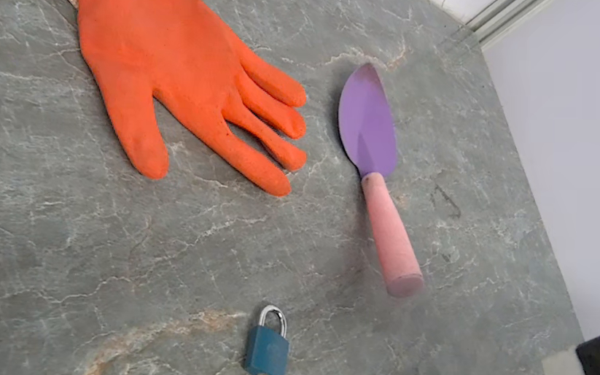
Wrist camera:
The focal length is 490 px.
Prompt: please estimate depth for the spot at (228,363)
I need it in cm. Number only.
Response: 25.6

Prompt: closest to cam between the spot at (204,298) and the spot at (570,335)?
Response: spot at (204,298)

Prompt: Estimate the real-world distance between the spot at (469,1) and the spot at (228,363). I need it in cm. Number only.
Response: 69.7

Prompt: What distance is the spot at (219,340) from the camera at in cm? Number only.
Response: 25.8

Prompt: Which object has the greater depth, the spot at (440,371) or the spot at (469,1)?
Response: spot at (469,1)

